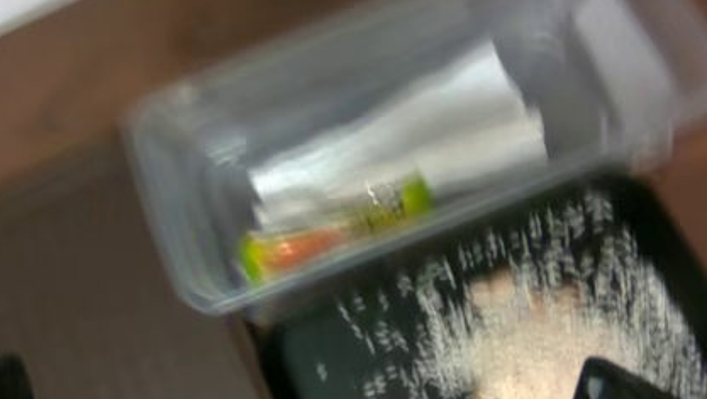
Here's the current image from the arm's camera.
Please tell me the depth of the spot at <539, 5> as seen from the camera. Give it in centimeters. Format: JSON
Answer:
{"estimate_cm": 41.7}
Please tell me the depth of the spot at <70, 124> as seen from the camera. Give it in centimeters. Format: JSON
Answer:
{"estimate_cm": 42.3}
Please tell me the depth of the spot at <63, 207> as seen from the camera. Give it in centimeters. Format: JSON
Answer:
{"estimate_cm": 40.4}
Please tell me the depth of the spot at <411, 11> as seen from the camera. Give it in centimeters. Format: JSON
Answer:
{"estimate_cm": 39.2}
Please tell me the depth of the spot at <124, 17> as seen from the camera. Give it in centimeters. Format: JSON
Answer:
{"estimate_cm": 44.6}
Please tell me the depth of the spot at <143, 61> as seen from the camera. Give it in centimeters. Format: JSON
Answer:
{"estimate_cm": 43.5}
